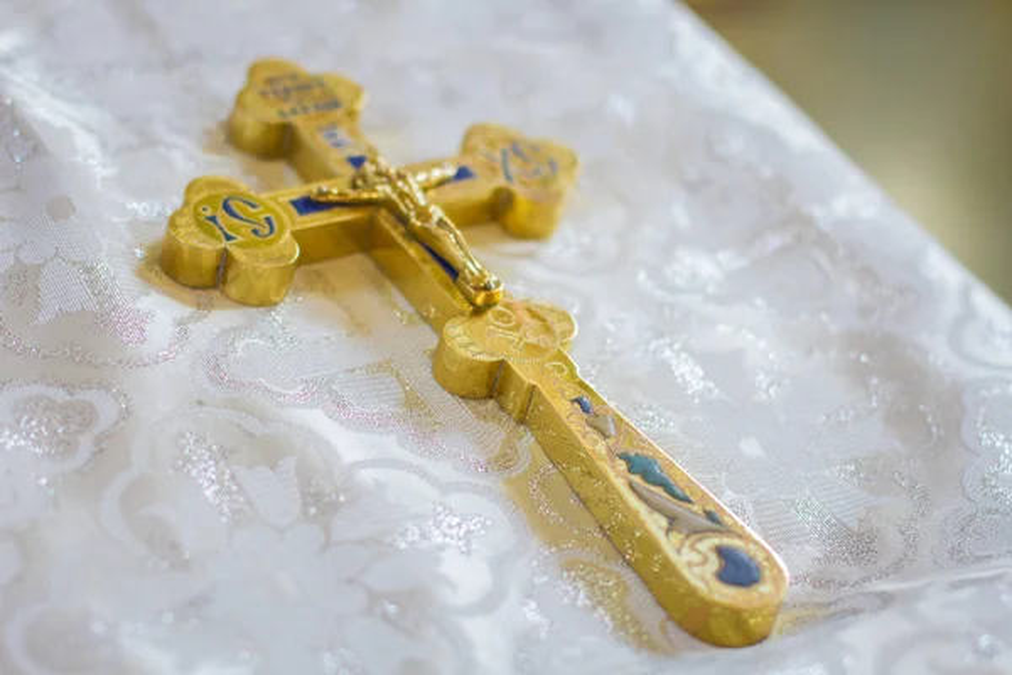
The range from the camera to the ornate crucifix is 57.2 cm.
